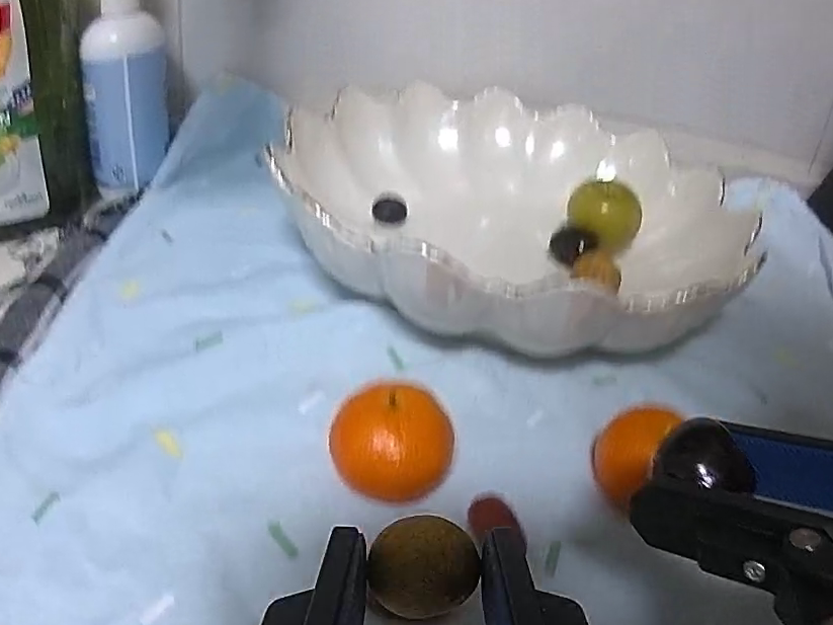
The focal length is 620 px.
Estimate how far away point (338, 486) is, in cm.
23.1
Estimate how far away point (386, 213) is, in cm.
37.4
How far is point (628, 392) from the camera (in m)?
0.292
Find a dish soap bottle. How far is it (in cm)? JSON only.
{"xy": [123, 43], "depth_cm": 31.7}
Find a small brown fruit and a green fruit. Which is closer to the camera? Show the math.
Small brown fruit: at (421, 559), depth ≈ 11.7 cm
Green fruit: at (607, 212), depth ≈ 35.5 cm
Compare the depths: 11.7 < 35.5
Closer to the camera: small brown fruit
